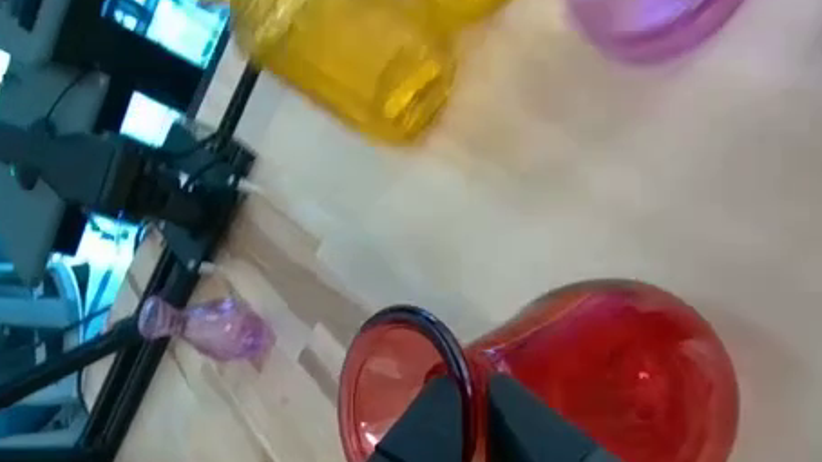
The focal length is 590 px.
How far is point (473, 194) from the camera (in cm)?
26.0
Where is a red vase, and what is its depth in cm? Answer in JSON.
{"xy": [614, 352], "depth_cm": 14.4}
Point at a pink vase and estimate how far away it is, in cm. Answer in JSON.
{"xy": [647, 15], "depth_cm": 19.5}
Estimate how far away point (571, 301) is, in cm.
15.1
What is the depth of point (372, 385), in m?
0.125
